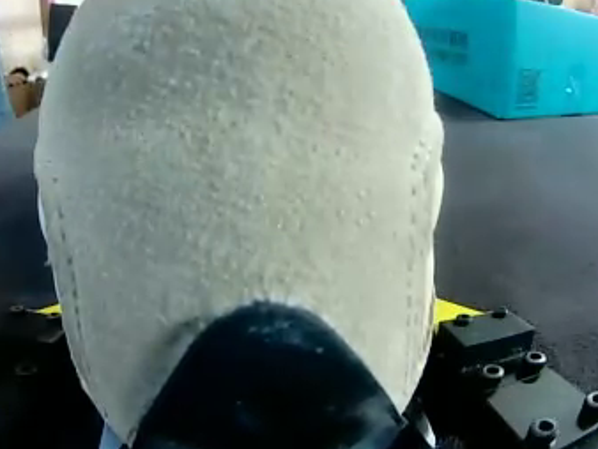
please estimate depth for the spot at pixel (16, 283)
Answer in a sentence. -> The camera sees the spot at pixel (16, 283) at a depth of 15.0 cm.
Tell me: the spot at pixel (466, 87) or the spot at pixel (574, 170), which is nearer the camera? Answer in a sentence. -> Between the spot at pixel (466, 87) and the spot at pixel (574, 170), the one closer to the camera is the spot at pixel (574, 170).
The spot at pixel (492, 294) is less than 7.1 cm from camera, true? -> No.
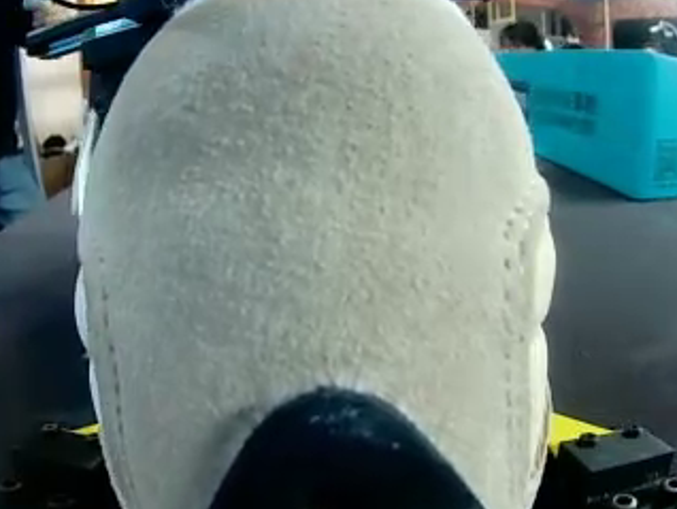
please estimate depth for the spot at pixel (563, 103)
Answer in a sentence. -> The camera sees the spot at pixel (563, 103) at a depth of 45.3 cm.
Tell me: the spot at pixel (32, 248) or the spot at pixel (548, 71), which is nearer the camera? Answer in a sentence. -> Between the spot at pixel (32, 248) and the spot at pixel (548, 71), the one closer to the camera is the spot at pixel (32, 248).
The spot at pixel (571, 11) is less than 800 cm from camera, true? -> Yes.
